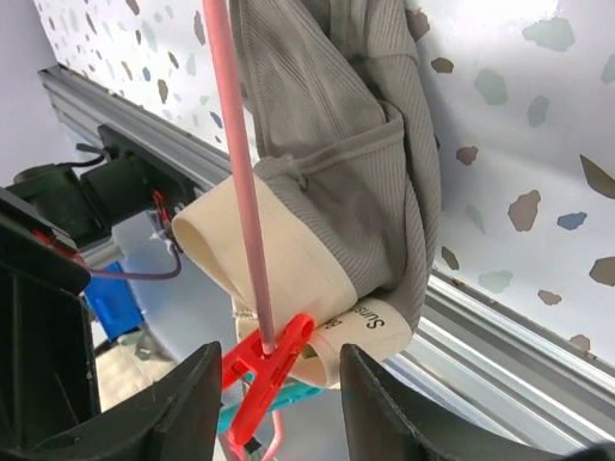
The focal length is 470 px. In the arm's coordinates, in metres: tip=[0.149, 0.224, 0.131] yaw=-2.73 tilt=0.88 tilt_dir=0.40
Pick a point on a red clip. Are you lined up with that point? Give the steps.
Red clip: at (246, 363)
Spot straight below the gripper: (501, 196)
Offset right in the image: about -0.009 m
Offset up in the image: about -0.010 m
Image right, in the arm's axes = (cos(yaw), sin(yaw)) = (cos(-2.73), sin(-2.73)) = (-0.916, -0.400)
Image up, in the arm's axes = (-sin(yaw), cos(yaw)) = (0.400, -0.916)
Move = offset right * image right + offset up * image up = -0.009 * (-0.916, -0.400) + (-0.010) * (0.400, -0.916) = (0.004, 0.013) m
New position = tip + move = (0.149, 0.224) + (0.004, 0.013) = (0.153, 0.237) m
Distance to move = sqrt(0.004^2 + 0.013^2) = 0.014 m
Lined up (within 0.02 m)? 0.014 < 0.02, so yes
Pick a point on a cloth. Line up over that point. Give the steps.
Cloth: at (348, 170)
Spot straight below the gripper: (501, 196)
Offset right in the image: about -0.047 m
Offset up in the image: about 0.010 m
Image right, in the arm's axes = (cos(yaw), sin(yaw)) = (cos(-2.73), sin(-2.73)) = (-0.916, -0.400)
Image up, in the arm's axes = (-sin(yaw), cos(yaw)) = (0.400, -0.916)
Move = offset right * image right + offset up * image up = -0.047 * (-0.916, -0.400) + 0.010 * (0.400, -0.916) = (0.047, 0.010) m
New position = tip + move = (0.149, 0.224) + (0.047, 0.010) = (0.196, 0.234) m
Distance to move = sqrt(0.047^2 + 0.010^2) = 0.048 m
Already lined up (within 0.02 m)? 0.048 >= 0.02, so no
